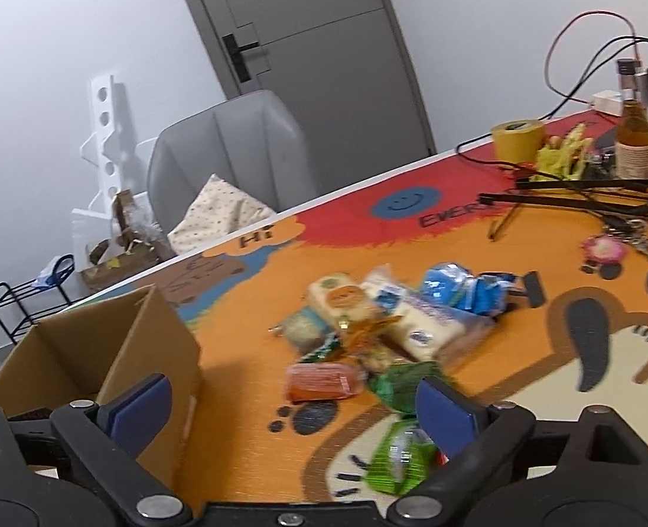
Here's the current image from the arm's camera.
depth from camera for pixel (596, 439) roughly 78 mm
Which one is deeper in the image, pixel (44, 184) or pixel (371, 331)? pixel (44, 184)
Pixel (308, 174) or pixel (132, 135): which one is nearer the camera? pixel (308, 174)
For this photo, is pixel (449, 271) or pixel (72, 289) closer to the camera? pixel (449, 271)
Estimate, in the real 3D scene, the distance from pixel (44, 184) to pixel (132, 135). roughly 560 mm
